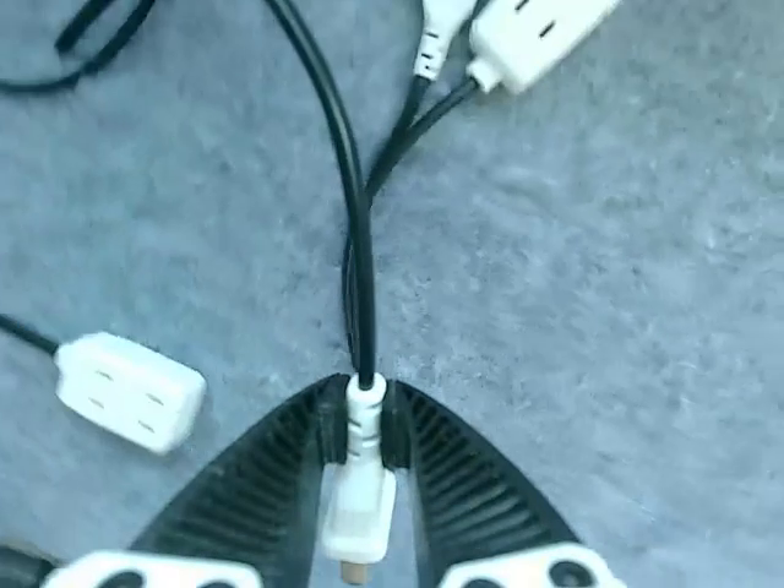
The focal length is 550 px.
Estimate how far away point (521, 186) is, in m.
0.213
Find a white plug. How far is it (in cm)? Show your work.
Position in the image: (140, 395)
Edges: (55, 354), (194, 421)
Size in pixels = √((194 - 55)² + (421 - 354)²) = 154 px
Physical size ≈ 5.9 cm
Distance = focal length · physical size / size in pixels = 550 · 5.9 / 154 = 21.1 cm
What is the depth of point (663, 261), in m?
0.215
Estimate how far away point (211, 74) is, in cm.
21.2
